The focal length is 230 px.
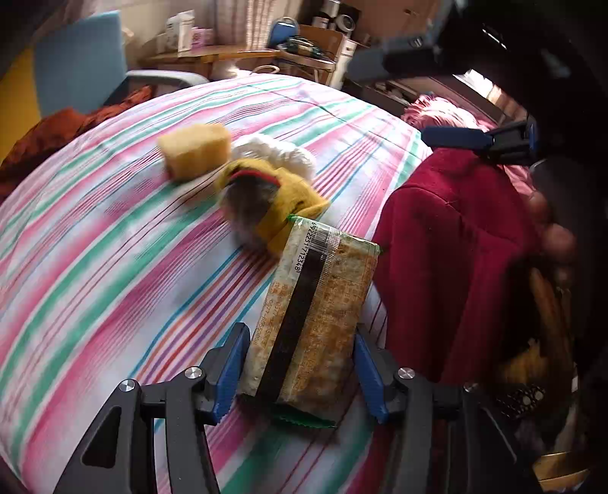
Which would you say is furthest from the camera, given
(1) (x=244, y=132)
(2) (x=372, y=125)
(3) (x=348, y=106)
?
(3) (x=348, y=106)

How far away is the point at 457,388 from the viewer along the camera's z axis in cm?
6.7

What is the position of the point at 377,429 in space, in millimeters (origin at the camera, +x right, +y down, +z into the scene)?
(47, 99, 109)

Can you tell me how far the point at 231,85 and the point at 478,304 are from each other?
0.560m

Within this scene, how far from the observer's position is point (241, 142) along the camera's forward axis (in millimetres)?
183

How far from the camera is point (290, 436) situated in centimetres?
10.3

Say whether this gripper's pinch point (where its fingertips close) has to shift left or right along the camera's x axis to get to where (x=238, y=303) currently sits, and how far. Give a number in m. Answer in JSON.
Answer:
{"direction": "left", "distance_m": 0.037}

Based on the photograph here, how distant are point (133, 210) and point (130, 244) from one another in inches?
1.58

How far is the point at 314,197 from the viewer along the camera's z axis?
0.548 ft

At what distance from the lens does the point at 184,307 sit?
13.1 centimetres

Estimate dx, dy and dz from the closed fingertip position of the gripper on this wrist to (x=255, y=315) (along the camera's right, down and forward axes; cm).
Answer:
(-2.6, -0.4, 0.8)

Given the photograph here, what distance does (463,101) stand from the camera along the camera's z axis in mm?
1573

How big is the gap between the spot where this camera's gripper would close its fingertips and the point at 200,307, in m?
0.061

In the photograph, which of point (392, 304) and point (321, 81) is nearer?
point (392, 304)

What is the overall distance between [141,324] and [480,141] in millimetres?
269

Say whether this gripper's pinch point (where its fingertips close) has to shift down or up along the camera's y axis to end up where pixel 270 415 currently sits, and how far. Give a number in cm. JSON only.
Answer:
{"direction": "down", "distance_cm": 4.6}

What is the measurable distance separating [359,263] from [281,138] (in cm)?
22.2

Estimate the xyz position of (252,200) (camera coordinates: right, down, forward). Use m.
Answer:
(-0.027, -0.038, 0.131)

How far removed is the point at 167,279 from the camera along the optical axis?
0.453ft

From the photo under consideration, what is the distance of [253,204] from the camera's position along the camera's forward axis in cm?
13.2

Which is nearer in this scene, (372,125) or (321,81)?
(372,125)

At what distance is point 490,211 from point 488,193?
1.7 centimetres

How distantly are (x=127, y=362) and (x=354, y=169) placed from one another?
11.30 inches

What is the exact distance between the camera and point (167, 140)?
17.4 cm

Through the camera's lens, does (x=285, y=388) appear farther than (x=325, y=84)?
No

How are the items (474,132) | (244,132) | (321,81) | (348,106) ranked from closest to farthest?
(474,132), (244,132), (348,106), (321,81)

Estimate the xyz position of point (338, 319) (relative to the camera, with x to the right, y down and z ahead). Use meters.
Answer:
(0.021, 0.028, 0.119)
